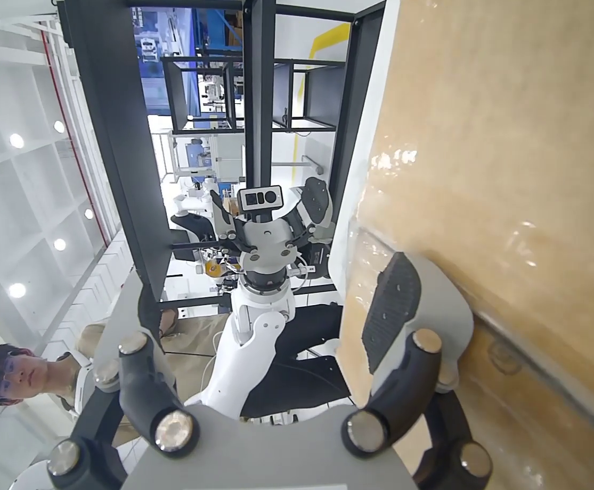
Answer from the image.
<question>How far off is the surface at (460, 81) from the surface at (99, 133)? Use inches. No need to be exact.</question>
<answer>23in</answer>
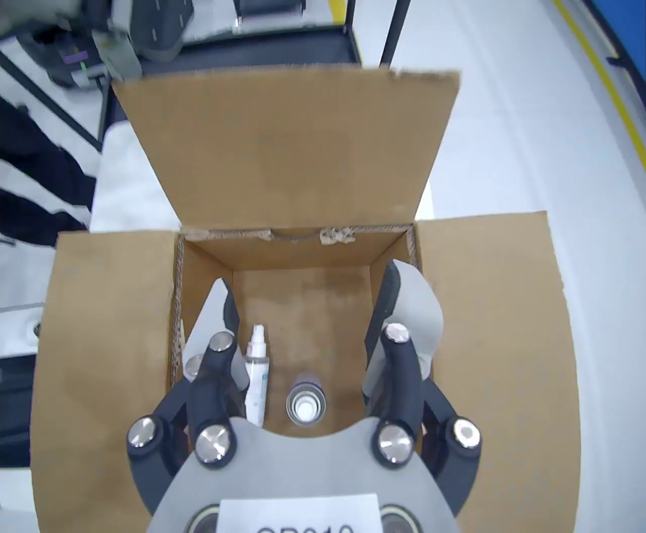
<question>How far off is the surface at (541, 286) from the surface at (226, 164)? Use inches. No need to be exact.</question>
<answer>11in</answer>
